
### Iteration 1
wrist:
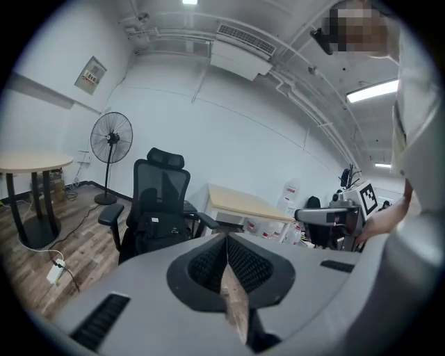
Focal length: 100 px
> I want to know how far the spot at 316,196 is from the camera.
Roughly 240 cm from the viewpoint.
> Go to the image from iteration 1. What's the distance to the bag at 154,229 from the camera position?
About 58 cm.

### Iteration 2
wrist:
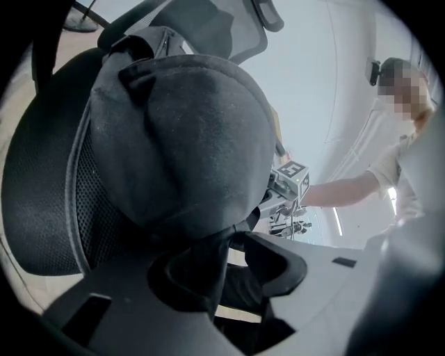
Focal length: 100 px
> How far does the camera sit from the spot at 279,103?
Close to 118 cm.
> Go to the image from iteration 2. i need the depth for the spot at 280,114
The depth is 133 cm.
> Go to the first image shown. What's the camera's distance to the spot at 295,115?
It's roughly 196 cm from the lens.
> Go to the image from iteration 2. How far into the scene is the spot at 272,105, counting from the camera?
It's about 123 cm away.
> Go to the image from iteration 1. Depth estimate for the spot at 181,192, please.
The spot at 181,192 sits about 96 cm away.
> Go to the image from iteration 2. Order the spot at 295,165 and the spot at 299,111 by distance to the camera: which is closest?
The spot at 295,165 is nearer the lens.
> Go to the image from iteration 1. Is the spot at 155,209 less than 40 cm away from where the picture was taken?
no
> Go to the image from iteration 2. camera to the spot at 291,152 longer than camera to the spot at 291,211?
yes
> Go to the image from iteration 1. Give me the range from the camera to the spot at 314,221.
The depth is 15 cm.
